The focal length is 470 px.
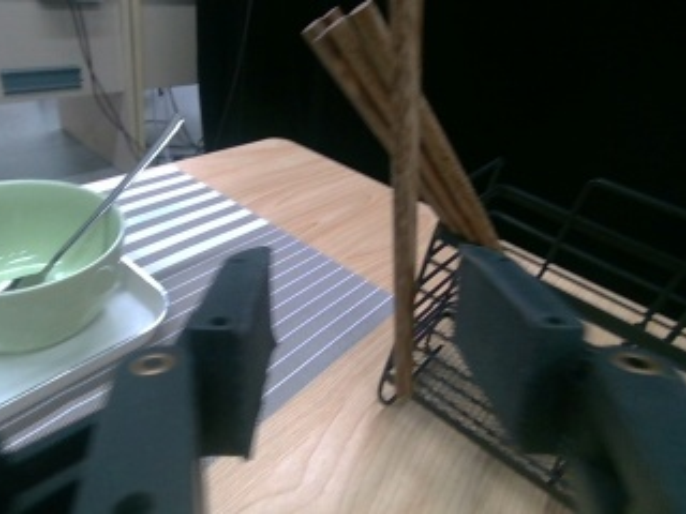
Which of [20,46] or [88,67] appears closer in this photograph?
[20,46]

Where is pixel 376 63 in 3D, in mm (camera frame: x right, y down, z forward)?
(11, -64, 153)

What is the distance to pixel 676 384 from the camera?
6.7 centimetres

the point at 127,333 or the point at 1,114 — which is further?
the point at 1,114

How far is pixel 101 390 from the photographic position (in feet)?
0.826

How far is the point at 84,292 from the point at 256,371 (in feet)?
0.664

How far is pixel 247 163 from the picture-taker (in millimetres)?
537

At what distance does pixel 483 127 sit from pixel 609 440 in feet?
3.053

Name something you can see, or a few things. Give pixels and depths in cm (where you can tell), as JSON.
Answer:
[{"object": "metal spoon", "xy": [110, 198], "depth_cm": 29.0}, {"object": "wire basket", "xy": [614, 247]}, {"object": "chopstick", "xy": [406, 215]}]

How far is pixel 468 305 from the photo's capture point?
0.096 m

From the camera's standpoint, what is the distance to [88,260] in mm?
303

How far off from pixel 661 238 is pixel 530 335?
0.845 metres

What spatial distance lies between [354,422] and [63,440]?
0.740ft

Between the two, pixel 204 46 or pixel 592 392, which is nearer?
pixel 592 392

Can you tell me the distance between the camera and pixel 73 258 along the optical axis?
29.7 cm

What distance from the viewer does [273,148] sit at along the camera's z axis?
586 mm

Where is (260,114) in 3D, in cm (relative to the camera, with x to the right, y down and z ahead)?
(-25.2, -43.4, 139.7)

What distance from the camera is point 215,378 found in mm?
75
